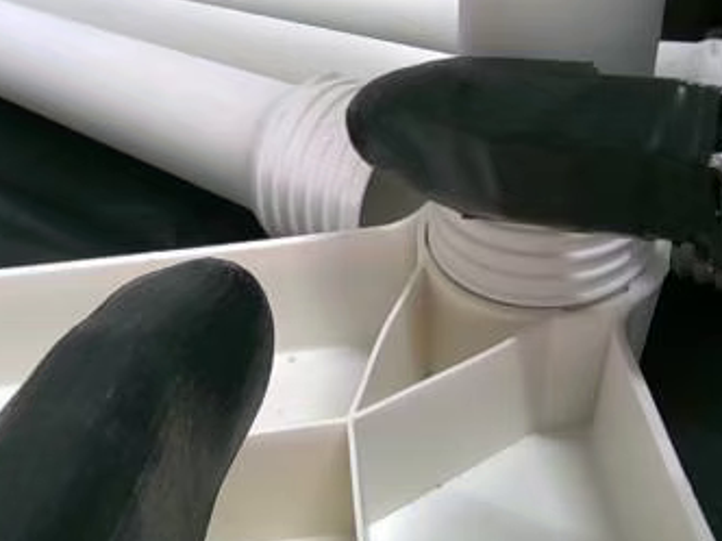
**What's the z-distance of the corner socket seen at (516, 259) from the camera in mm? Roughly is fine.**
roughly 168 millimeters

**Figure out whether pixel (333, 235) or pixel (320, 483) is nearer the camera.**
pixel (320, 483)

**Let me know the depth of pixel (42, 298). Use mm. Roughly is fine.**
roughly 203 millimeters

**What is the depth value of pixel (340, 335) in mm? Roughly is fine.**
roughly 209 millimeters

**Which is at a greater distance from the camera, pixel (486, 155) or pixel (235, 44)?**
pixel (235, 44)

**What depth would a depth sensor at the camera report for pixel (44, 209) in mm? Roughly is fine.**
roughly 264 millimeters

